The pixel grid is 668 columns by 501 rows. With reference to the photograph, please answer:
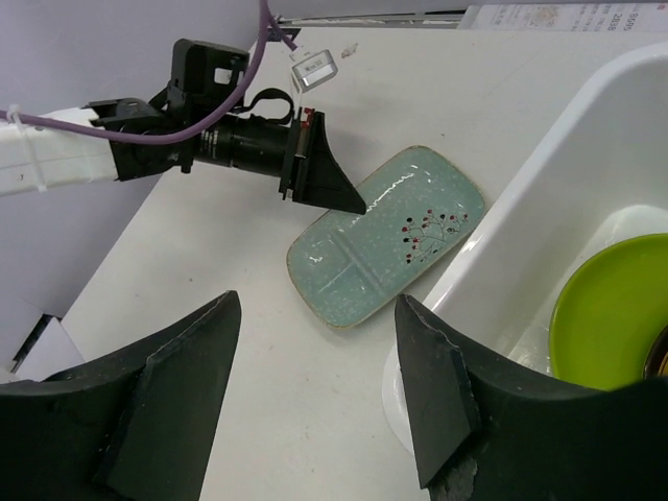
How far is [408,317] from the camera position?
5.05 inches

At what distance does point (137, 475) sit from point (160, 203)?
73.9 cm

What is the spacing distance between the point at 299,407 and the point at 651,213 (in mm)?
381

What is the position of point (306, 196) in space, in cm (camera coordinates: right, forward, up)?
(-3.1, 45.6, 6.7)

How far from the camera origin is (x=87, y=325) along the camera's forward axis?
697mm

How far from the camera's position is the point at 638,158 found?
290 millimetres

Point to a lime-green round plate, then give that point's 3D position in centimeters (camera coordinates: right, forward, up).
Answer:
(611, 313), at (18.2, 26.6, -3.7)

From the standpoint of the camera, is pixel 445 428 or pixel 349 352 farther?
pixel 349 352

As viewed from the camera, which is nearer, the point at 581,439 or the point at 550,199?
the point at 581,439

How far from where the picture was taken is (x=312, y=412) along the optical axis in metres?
0.429

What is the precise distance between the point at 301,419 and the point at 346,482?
0.260 ft

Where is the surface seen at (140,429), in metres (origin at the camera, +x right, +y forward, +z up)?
(-0.035, 0.072, -0.031)

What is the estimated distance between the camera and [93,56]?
673 millimetres

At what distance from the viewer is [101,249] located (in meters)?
0.798

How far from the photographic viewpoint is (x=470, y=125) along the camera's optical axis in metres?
0.481

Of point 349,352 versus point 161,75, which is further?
point 161,75

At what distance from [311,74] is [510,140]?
227 mm

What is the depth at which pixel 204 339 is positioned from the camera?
107 mm
